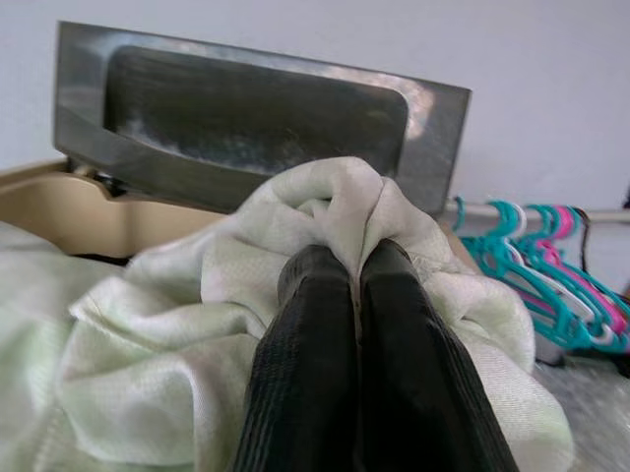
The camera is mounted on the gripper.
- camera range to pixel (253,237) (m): 0.110
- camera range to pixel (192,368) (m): 0.075
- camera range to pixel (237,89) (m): 0.386
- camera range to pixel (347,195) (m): 0.094
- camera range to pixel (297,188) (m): 0.106
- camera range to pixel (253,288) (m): 0.098
